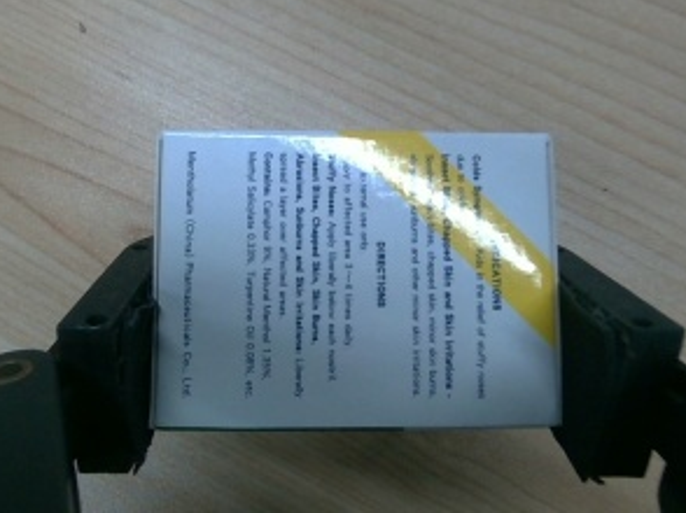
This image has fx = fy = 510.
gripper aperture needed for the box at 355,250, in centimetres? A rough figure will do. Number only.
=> 5
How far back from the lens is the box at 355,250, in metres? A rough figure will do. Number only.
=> 0.07
